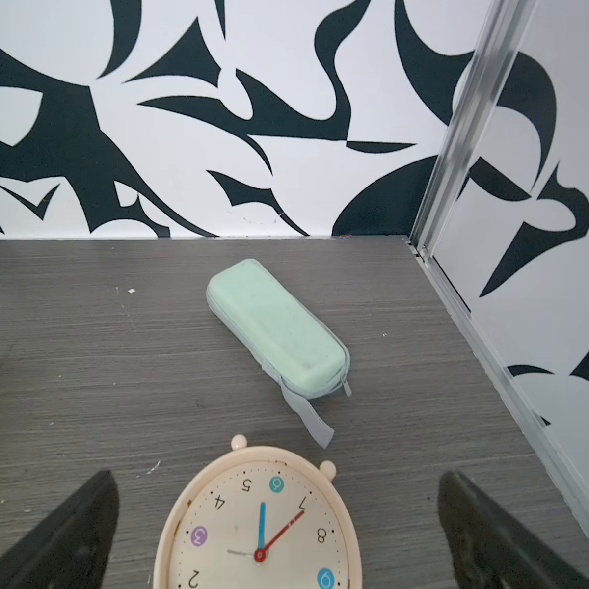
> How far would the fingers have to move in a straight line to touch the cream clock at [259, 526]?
0.143 metres
